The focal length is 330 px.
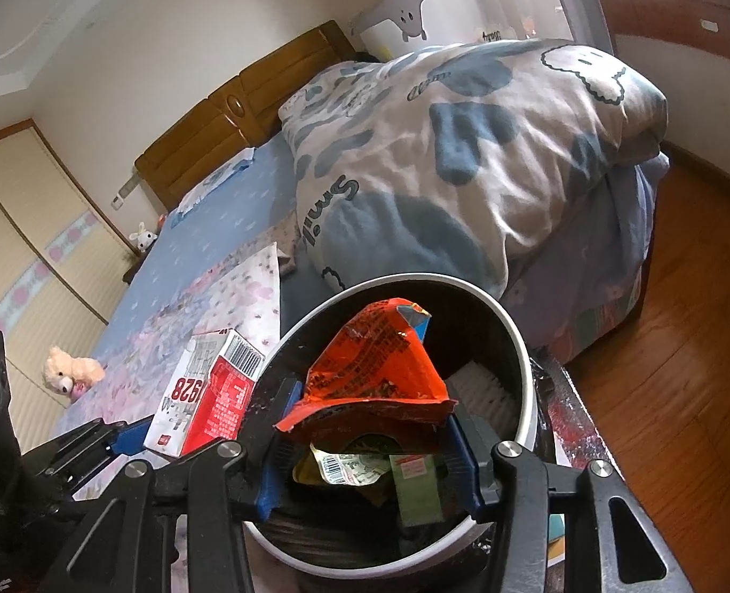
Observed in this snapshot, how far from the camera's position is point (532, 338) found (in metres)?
0.473

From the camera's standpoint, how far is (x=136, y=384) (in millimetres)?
374

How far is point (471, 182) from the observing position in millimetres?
297

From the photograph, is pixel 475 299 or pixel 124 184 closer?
pixel 475 299

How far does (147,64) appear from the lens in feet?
4.822

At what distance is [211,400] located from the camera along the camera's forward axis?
0.157 meters

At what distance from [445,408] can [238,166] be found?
1.938 metres

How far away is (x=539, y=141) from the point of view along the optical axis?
279 millimetres

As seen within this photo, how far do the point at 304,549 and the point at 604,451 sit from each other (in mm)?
450

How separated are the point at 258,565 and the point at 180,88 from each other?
2.518 m

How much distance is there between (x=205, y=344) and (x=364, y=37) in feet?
6.801

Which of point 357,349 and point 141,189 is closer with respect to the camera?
point 357,349

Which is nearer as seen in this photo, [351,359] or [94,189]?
[351,359]

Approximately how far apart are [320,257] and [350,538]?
32.9 cm

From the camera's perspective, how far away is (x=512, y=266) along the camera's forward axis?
0.314 m

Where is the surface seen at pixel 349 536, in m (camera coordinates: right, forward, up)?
(-0.011, 0.194, -0.175)

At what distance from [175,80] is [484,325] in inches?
97.97

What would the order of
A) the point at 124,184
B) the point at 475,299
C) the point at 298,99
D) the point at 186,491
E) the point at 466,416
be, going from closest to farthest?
the point at 186,491 → the point at 466,416 → the point at 475,299 → the point at 298,99 → the point at 124,184

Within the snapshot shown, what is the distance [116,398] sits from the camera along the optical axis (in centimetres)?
38.7

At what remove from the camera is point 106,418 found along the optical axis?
1.196 ft

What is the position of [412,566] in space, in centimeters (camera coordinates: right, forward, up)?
(1.9, 9.5, -10.5)

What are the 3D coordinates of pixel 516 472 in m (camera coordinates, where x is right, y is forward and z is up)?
(0.036, 0.064, -0.042)

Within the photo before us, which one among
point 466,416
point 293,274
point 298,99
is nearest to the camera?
point 466,416
